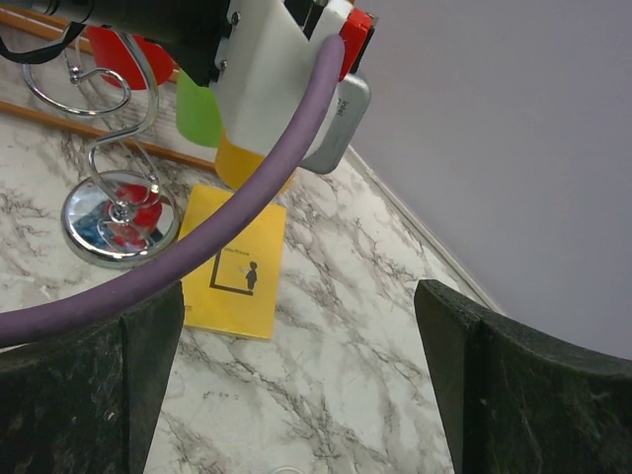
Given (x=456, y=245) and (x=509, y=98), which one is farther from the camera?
(x=456, y=245)

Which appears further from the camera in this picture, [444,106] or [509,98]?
[444,106]

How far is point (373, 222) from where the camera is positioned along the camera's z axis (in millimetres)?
705

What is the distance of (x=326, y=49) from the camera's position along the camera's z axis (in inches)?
4.21

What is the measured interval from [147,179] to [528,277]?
637mm

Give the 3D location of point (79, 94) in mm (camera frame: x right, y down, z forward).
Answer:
(-373, -226, 602)

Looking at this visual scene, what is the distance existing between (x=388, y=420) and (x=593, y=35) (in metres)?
0.550

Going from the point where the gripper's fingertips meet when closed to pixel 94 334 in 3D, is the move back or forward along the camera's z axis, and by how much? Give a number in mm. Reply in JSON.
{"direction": "back", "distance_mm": 58}

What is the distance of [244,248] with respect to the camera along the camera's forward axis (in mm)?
567

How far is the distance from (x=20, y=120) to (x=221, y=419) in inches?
19.61

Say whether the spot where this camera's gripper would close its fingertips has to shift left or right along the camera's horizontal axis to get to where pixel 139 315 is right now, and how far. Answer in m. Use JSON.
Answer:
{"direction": "left", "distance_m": 0.044}

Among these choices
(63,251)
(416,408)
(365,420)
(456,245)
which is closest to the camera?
(63,251)

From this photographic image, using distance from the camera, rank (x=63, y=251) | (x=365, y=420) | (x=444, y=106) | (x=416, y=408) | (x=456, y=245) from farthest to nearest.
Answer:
(x=456, y=245)
(x=444, y=106)
(x=416, y=408)
(x=365, y=420)
(x=63, y=251)

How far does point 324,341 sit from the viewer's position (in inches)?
22.07

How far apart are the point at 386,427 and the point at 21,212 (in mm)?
559

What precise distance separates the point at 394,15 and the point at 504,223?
0.378 meters

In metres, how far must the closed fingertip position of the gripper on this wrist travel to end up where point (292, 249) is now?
0.466

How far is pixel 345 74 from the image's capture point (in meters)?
0.119

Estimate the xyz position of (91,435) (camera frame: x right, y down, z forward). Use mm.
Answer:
(-51, 44, 86)

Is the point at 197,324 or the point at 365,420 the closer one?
the point at 197,324

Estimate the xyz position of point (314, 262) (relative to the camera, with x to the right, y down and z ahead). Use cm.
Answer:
(-0.5, 3.7, 61.8)

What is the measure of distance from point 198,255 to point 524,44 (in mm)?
578

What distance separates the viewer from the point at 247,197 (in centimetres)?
8.1

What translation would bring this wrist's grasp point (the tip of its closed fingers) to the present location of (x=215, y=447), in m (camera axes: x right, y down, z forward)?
(-0.112, 0.225, 0.300)

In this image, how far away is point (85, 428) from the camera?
0.083 m

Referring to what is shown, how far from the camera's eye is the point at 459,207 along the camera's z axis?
689 mm

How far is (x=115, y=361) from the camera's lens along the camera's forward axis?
0.096 m
